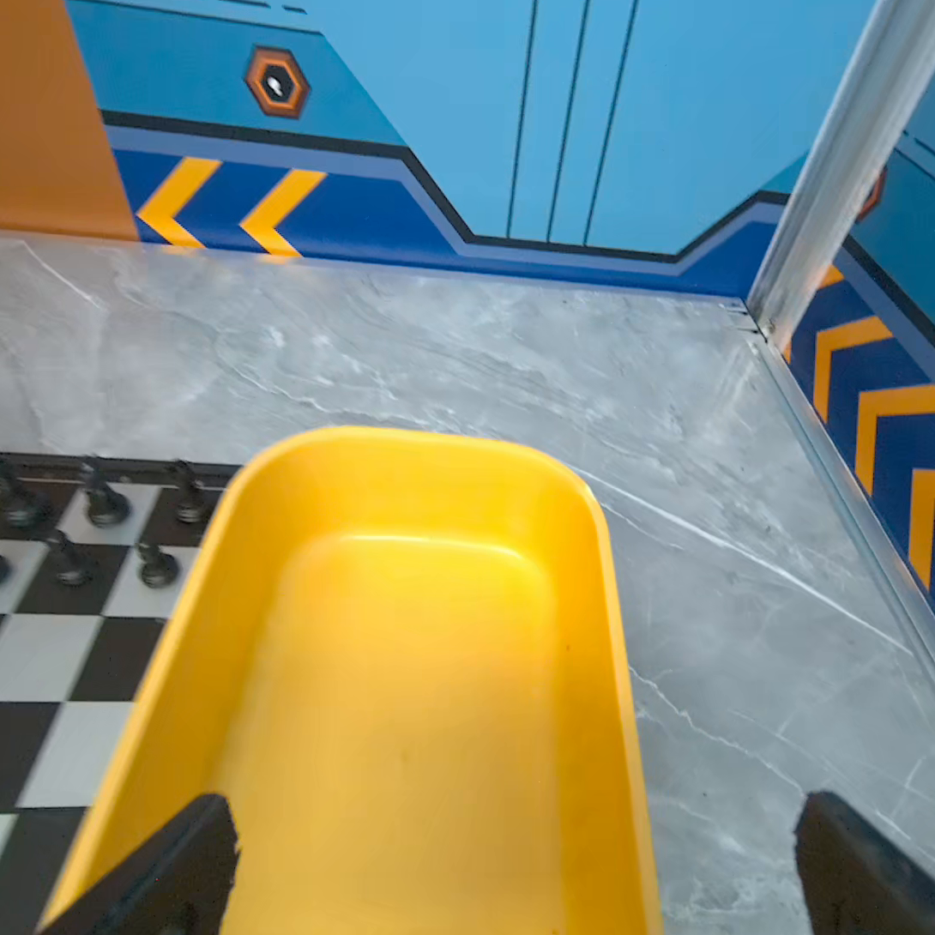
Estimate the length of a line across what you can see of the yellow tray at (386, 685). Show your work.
Physical span ≈ 16.1 cm
Edge pixels: (129, 725), (634, 725)
Span in the image = 634 - 129 = 505 px
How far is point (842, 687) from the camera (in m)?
0.297
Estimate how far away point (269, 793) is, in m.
0.225
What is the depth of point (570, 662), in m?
0.262
